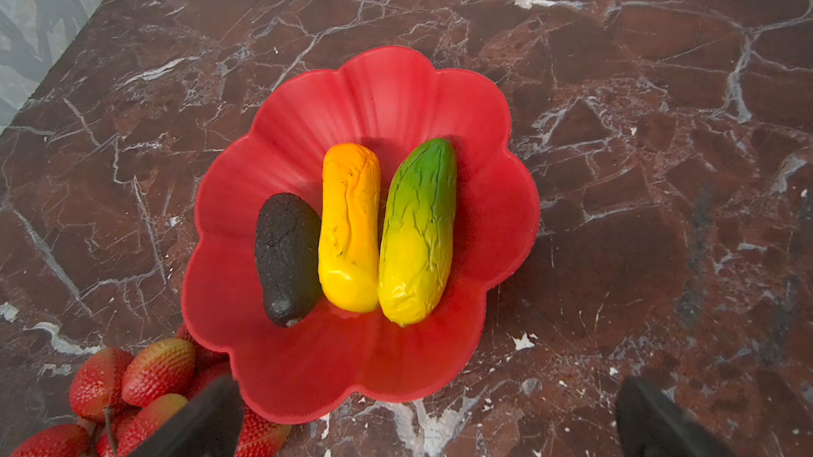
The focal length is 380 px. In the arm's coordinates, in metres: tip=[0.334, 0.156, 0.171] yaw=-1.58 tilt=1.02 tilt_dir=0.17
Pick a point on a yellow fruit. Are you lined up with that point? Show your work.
Yellow fruit: pixel (350, 163)
Where the gripper would land if lowered vertically: (494, 405)
Gap right in the image ≈ -0.087 m
Gap up in the image ≈ 0.148 m
Image right, in the arm's axes = (cos(yaw), sin(yaw)) = (cos(-1.58), sin(-1.58)) = (-0.009, -1.000)
Image up, in the arm's axes = (-sin(yaw), cos(yaw)) = (1.000, -0.009)
Move = gap right * image right + gap up * image up = -0.087 * (-0.009, -1.000) + 0.148 * (1.000, -0.009) = (0.149, 0.086) m
Goal = tip + move = (0.334, 0.156) + (0.149, 0.086) = (0.483, 0.242) m
Distance to move = sqrt(0.149^2 + 0.086^2) = 0.172 m
Lined up (within 0.02 m)? 0.172 >= 0.02, so no
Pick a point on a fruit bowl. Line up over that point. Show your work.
Fruit bowl: pixel (384, 102)
Where the gripper would land if lowered vertically: (494, 405)
Gap right in the image ≈ -0.069 m
Gap up in the image ≈ 0.212 m
Image right, in the arm's axes = (cos(yaw), sin(yaw)) = (cos(-1.58), sin(-1.58)) = (-0.009, -1.000)
Image up, in the arm's axes = (-sin(yaw), cos(yaw)) = (1.000, -0.009)
Move = gap right * image right + gap up * image up = -0.069 * (-0.009, -1.000) + 0.212 * (1.000, -0.009) = (0.213, 0.067) m
Goal = tip + move = (0.334, 0.156) + (0.213, 0.067) = (0.547, 0.223) m
Distance to move = sqrt(0.213^2 + 0.067^2) = 0.223 m
Lined up already (within 0.02 m)? 0.223 >= 0.02, so no
